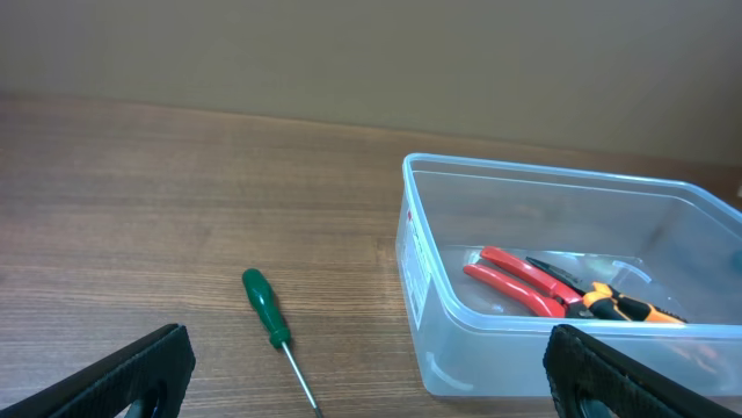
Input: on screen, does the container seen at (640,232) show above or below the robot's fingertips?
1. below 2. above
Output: 2. above
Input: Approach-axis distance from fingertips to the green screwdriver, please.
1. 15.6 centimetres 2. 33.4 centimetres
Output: 1. 15.6 centimetres
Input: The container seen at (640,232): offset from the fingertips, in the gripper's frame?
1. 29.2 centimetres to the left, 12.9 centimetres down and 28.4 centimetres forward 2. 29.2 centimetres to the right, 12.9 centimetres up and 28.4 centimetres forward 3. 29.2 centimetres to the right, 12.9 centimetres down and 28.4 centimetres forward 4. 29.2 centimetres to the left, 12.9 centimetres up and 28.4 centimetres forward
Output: 3. 29.2 centimetres to the right, 12.9 centimetres down and 28.4 centimetres forward
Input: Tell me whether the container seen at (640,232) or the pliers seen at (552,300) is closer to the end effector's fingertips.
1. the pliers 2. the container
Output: 1. the pliers
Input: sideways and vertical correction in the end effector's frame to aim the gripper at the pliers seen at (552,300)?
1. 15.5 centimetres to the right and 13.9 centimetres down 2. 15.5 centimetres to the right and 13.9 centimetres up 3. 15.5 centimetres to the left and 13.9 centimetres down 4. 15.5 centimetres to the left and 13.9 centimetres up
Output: 1. 15.5 centimetres to the right and 13.9 centimetres down
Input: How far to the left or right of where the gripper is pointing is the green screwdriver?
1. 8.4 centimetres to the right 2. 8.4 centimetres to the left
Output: 2. 8.4 centimetres to the left
